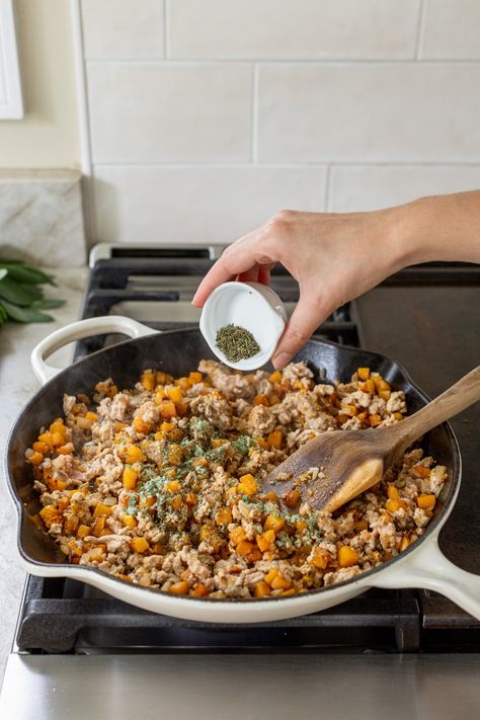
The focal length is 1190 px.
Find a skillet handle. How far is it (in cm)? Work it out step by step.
Position in the image: (78, 335)
Opposite edges: (30, 360), (136, 320)
Size in pixels = sqrt((136 - 30)**2 + (360 - 320)**2) = 113 px
Real size ~ 8.7 cm
Depth = focal length * real size / size in pixels = 1190 * 8.7 / 113 = 91.6 cm
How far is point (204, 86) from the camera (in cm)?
108.5
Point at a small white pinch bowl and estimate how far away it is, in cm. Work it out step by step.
Position in the image: (246, 316)
Opposite edges: (211, 293), (276, 343)
Size in pixels = sqrt((276 - 211)**2 + (343 - 293)**2) = 82 px
Real size ~ 6.0 cm
Depth = focal length * real size / size in pixels = 1190 * 6.0 / 82 = 87.1 cm
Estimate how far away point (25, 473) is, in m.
0.81
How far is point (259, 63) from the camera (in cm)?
107.6
